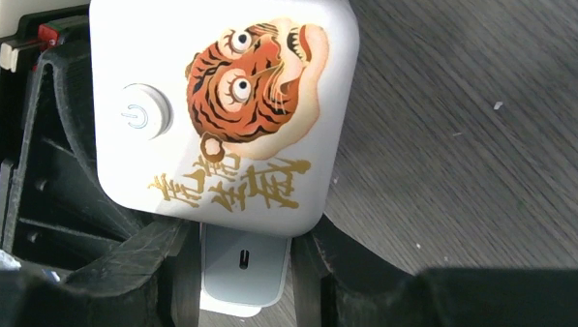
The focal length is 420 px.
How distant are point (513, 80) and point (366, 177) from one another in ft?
0.22

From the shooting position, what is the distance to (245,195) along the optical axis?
0.314ft

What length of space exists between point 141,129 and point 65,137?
82mm

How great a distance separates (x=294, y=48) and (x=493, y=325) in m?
0.06

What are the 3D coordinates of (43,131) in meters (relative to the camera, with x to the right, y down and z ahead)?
(-0.090, -0.012, 0.145)

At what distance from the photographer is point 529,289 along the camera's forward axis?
0.03 m

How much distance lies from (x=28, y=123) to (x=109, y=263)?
89mm

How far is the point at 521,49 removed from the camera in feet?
0.49

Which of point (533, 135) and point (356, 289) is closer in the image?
point (356, 289)

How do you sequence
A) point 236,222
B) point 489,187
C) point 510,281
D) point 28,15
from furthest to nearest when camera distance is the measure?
point 489,187 > point 28,15 > point 236,222 > point 510,281

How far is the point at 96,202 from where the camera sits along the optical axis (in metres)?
0.16

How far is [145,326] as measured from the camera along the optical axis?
0.241 ft

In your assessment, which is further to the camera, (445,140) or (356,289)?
(445,140)

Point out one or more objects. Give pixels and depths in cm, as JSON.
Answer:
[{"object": "white charger plug", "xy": [244, 270], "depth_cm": 12.5}, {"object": "white cube socket", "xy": [225, 98], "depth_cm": 8.6}]

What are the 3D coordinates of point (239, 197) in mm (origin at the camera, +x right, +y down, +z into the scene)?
(-11, 8, 96)

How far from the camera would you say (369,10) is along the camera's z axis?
0.17 metres

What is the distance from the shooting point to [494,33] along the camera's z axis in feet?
0.50

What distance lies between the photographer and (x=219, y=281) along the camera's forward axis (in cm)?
12.6
